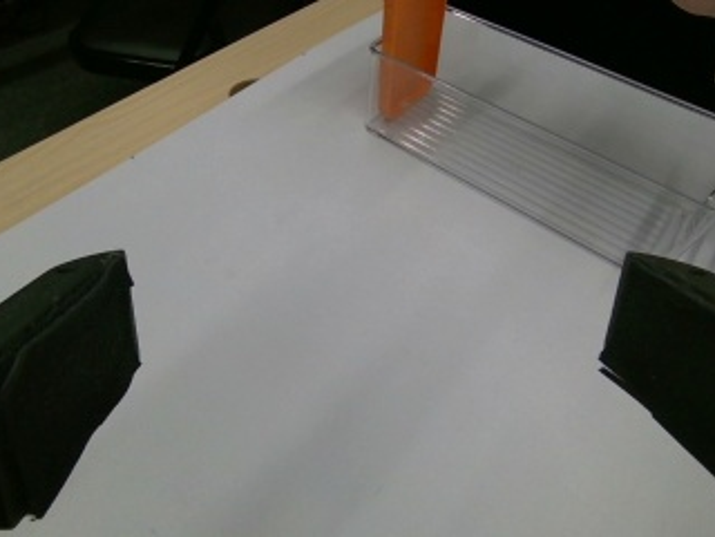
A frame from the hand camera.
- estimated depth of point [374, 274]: 33.0 centimeters
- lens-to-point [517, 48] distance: 49.6 centimeters
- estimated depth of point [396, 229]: 35.6 centimeters
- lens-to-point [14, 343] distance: 6.0 centimeters
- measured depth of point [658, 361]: 8.3 centimeters
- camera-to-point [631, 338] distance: 8.8 centimeters
